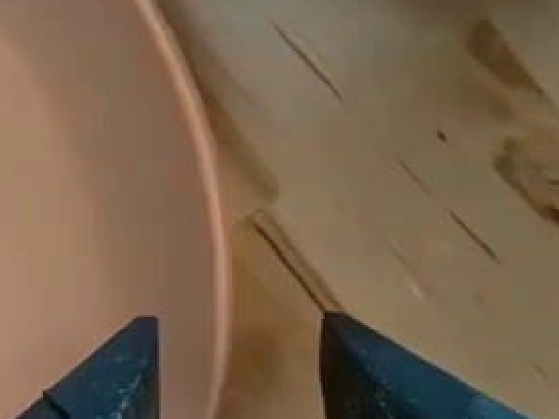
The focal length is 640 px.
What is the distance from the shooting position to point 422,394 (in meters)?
0.08

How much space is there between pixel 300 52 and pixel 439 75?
0.080 ft

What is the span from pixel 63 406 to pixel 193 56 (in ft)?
0.24

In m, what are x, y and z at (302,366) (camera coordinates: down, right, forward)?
(0.031, 0.004, 0.125)

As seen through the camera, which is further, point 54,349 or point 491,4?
point 54,349

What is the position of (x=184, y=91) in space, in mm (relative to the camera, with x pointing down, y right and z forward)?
(-22, -18, 119)

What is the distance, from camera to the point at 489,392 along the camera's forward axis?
0.394ft

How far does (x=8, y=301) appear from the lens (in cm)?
13.4

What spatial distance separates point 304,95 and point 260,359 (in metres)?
0.05

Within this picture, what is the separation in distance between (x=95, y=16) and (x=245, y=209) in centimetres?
4.8

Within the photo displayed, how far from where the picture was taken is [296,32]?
11.8 centimetres

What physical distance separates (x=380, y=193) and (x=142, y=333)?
51 millimetres

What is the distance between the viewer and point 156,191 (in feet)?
0.41

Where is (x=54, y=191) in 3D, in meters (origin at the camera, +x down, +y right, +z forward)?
(-0.004, -0.047, 0.129)

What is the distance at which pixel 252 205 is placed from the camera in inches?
4.83

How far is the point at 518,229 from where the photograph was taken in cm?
11.6

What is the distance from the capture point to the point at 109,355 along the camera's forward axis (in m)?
0.08

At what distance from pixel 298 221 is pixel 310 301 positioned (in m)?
0.02

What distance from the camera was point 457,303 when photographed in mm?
119
